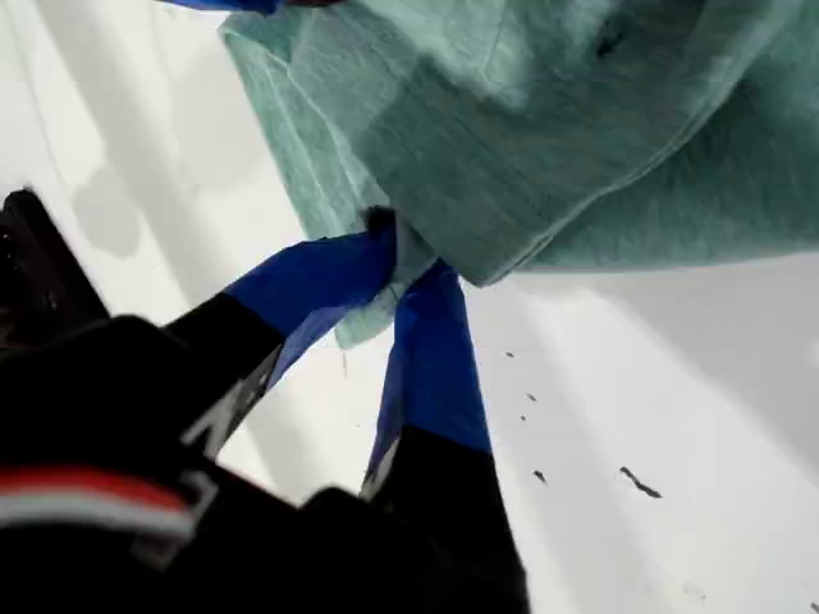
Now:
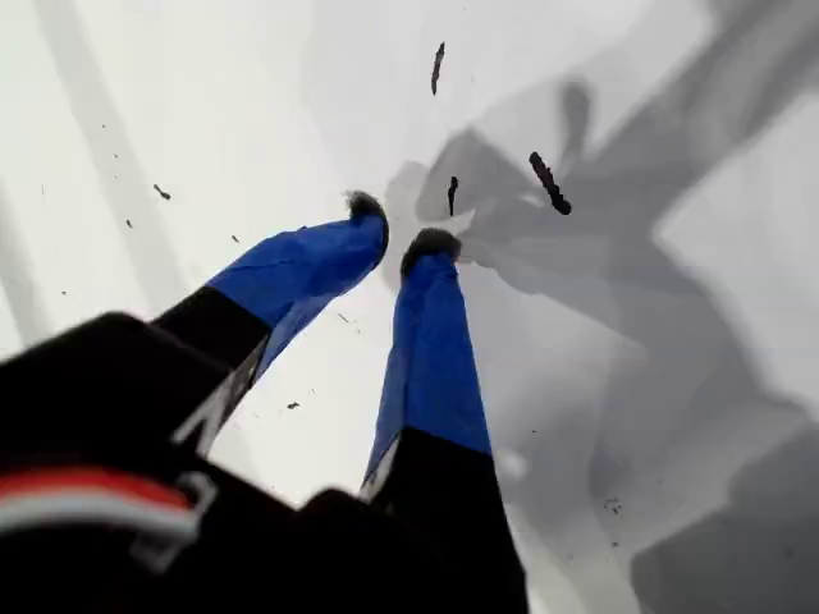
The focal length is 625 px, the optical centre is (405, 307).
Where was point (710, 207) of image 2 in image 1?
out of view
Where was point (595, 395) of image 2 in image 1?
out of view
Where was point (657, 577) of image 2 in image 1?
out of view
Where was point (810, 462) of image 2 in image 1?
out of view
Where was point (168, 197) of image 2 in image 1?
[654, 498]
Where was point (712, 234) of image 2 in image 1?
out of view
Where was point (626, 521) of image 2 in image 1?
out of view
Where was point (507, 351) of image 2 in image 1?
out of view
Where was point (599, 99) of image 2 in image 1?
out of view
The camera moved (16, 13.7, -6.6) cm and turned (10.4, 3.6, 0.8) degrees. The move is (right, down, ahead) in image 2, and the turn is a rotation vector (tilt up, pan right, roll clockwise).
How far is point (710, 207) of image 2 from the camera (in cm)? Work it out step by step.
Same point in image 1: out of view, so can't triangulate
Depth by eye: about 12.8 cm
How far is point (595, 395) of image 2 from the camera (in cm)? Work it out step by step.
Same point in image 1: out of view, so can't triangulate
Depth by eye: about 15.9 cm
